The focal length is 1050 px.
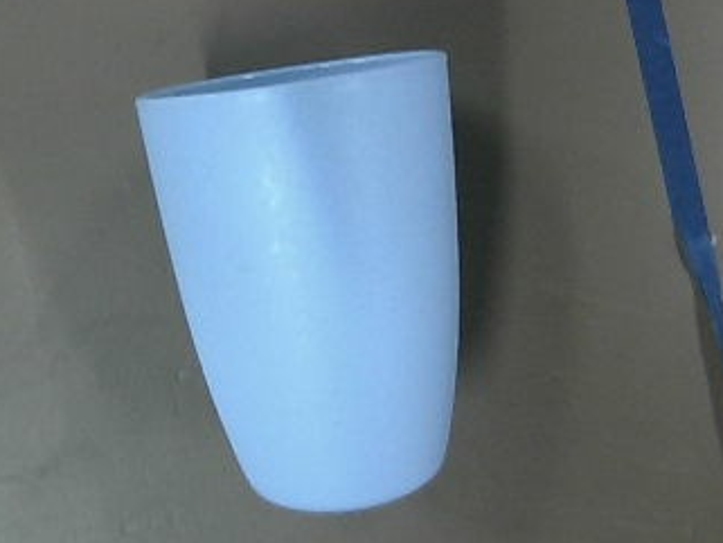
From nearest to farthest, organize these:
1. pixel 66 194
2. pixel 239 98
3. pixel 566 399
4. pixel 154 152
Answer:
pixel 239 98 → pixel 154 152 → pixel 66 194 → pixel 566 399

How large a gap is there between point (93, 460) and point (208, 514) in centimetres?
3.8

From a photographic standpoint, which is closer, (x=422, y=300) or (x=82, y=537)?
(x=422, y=300)

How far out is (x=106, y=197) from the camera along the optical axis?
0.300 metres

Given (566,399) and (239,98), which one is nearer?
(239,98)

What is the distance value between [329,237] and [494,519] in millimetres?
126

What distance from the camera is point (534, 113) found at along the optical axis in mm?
309

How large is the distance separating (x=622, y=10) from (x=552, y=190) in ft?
0.184

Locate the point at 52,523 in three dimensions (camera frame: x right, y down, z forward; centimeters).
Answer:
(-9.2, 7.5, 30.9)

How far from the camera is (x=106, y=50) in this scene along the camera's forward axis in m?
0.295

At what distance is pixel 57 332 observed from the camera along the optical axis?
0.303m

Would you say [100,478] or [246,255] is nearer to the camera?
[246,255]

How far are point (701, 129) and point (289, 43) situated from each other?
124 mm

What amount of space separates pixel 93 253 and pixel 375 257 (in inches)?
3.99

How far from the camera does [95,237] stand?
30.1 centimetres

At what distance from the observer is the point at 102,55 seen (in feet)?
0.969

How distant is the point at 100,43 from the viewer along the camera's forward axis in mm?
295

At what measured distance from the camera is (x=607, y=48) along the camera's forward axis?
309mm

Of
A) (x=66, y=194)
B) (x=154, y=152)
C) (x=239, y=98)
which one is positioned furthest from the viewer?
(x=66, y=194)

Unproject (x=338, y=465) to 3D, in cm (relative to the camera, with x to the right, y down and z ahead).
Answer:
(-0.6, 4.6, 25.5)

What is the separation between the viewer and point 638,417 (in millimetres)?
322

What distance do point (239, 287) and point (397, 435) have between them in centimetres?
5.3

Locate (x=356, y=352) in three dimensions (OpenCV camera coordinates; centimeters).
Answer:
(-0.1, 1.9, 24.7)
